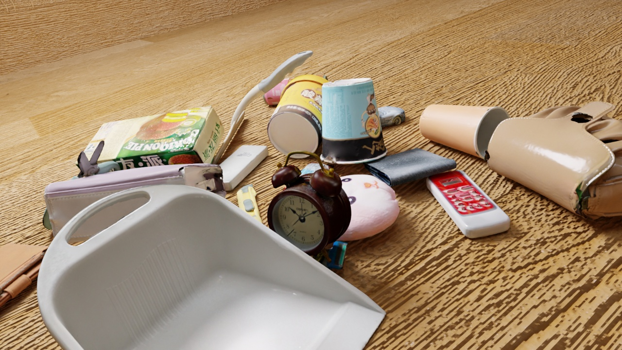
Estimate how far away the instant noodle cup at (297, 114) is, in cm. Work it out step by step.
Edge pixels: (298, 75), (298, 150)
Actual span ~ 13.2 cm
Span in the image = 150 - 75 = 75 px
Focal length ~ 450 px
Depth = focal length * actual span / span in the image = 450 * 13.2 / 75 = 79.2 cm
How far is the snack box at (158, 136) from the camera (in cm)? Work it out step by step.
Edge pixels: (85, 147), (222, 132)
Actual span ~ 24.5 cm
Span in the image = sqrt((222 - 85)**2 + (147 - 132)**2) = 138 px
Depth = focal length * actual span / span in the image = 450 * 24.5 / 138 = 79.9 cm
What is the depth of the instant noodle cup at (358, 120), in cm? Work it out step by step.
Edge pixels: (353, 78), (353, 164)
Actual span ~ 13.5 cm
Span in the image = 164 - 78 = 86 px
Depth = focal length * actual span / span in the image = 450 * 13.5 / 86 = 70.6 cm
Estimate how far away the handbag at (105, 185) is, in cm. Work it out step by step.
Edge pixels: (48, 216), (223, 182)
Actual span ~ 24.9 cm
Span in the image = sqrt((223 - 48)**2 + (216 - 182)**2) = 178 px
Depth = focal length * actual span / span in the image = 450 * 24.9 / 178 = 62.9 cm
